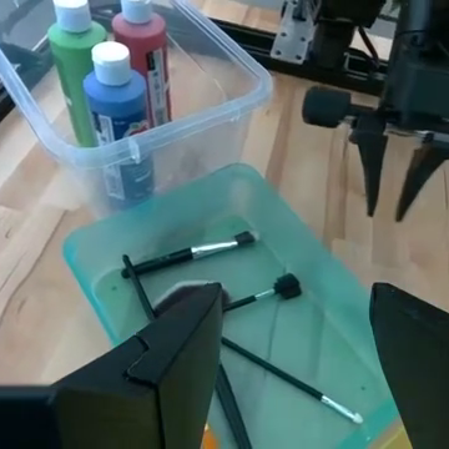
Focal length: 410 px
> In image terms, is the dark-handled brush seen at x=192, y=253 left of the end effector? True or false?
True.
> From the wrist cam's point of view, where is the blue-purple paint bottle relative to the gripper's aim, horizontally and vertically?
Getting the TCP in line with the blue-purple paint bottle takes 0.128 metres left and 0.052 metres up.
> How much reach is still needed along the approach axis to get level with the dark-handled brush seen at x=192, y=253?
Counting only the direction the gripper points, the dark-handled brush seen at x=192, y=253 is ahead of the jaw tips by 0.269 metres.
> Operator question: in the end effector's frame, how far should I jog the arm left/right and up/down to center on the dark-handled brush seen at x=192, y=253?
To line the gripper up with the dark-handled brush seen at x=192, y=253 in its own frame, it should move 0.079 metres left and 0.104 metres down.
